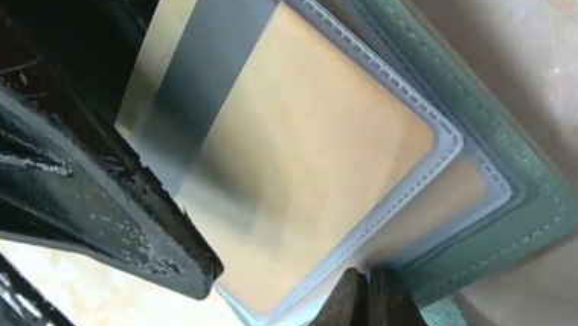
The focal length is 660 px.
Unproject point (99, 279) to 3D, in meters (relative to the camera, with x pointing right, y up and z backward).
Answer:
(-0.063, -0.040, -0.233)

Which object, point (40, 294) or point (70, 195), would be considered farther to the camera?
point (40, 294)

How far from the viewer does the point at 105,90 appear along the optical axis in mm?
154

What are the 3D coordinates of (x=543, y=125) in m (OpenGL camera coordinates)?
(0.048, 0.007, -0.120)

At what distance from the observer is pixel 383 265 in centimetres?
13.8

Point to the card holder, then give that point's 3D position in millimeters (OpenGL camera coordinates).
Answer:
(514, 220), at (42, -11, -119)

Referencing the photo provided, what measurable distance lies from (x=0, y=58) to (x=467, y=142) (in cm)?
7.9

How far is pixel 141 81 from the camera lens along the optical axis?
5.72 inches

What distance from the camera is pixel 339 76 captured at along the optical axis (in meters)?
0.120

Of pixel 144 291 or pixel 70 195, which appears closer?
pixel 70 195

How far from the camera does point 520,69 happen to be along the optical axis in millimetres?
120

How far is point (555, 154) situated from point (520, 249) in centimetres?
1.9

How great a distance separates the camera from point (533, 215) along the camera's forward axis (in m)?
0.118

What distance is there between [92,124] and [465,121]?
0.066 m

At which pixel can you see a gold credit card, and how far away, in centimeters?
(278, 147), 13.4 centimeters

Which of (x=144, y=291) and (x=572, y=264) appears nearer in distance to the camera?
(x=572, y=264)

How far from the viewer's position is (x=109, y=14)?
14.1 cm

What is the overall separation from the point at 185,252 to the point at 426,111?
0.053 meters

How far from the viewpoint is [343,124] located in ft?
0.408
